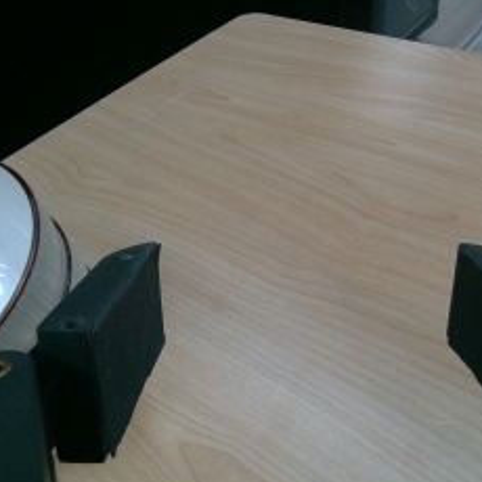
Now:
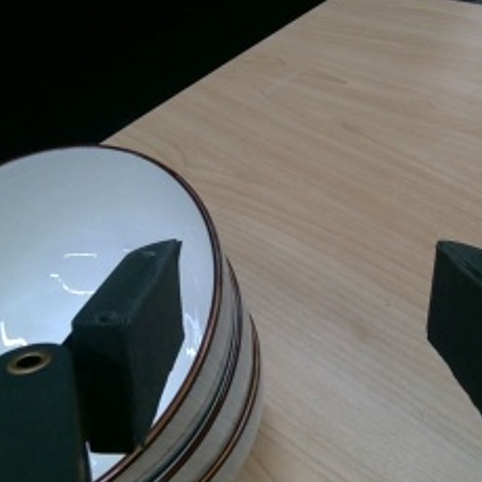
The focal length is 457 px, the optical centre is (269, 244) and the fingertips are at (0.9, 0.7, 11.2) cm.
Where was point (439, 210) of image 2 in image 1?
[292, 203]
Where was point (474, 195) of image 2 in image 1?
[322, 189]
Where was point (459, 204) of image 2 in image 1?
[310, 197]
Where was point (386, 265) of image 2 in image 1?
[244, 250]
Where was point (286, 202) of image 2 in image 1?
[166, 203]
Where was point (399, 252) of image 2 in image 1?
[255, 239]
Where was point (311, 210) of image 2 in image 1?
[186, 209]
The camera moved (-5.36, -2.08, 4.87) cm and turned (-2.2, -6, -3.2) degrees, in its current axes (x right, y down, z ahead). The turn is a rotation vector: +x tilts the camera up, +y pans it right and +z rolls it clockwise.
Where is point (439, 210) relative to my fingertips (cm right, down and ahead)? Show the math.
Same point in image 1: (292, 203)
Lens distortion: small
Without the rotation = (292, 203) rotated by (2.2, 6, 3.2) degrees = (343, 187)
Parallax in x = 343 - 439 = -96 px
Pixels from centre = 343 - 269 = 74 px
Depth = (focal length * move right - pixels from centre * move ahead) / parallax = (457 * (-5.36) - 74 * 4.87) / (-96) = (-2449.52 - 360.38) / (-96) = -2809.9 / (-96) = 29.3 cm
Right of the camera = (x - centre x) * depth / focal length = (439 - 269) * 29.3 / 457 = 10.9 cm
Down from the camera = (y - centre y) * depth / focal length = (210 - 244) * 29.3 / 457 = -2.2 cm
Offset = (right, down, depth) - fingertips = (10.9, -2.2, 29.3) - (0.9, 0.7, 11.2) = (10.0, -2.9, 18.1) cm
Between the fingers? no
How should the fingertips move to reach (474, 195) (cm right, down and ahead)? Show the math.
Same point in image 1: (322, 189)
Lens distortion: small
Without the rotation = (322, 189) rotated by (2.2, 6, 3.2) degrees = (375, 174)
Parallax in x = 375 - 474 = -99 px
Pixels from centre = 375 - 269 = 106 px
Depth = (focal length * move right - pixels from centre * move ahead) / parallax = (457 * (-5.36) - 106 * 4.87) / (-99) = (-2449.52 - 516.22) / (-99) = -2965.74 / (-99) = 30.0 cm
Right of the camera = (x - centre x) * depth / focal length = (474 - 269) * 30.0 / 457 = 13.5 cm
Down from the camera = (y - centre y) * depth / focal length = (195 - 244) * 30.0 / 457 = -3.2 cm
Offset = (right, down, depth) - fingertips = (13.5, -3.2, 30.0) - (0.9, 0.7, 11.2) = (12.6, -3.9, 18.8) cm
Between the fingers? no
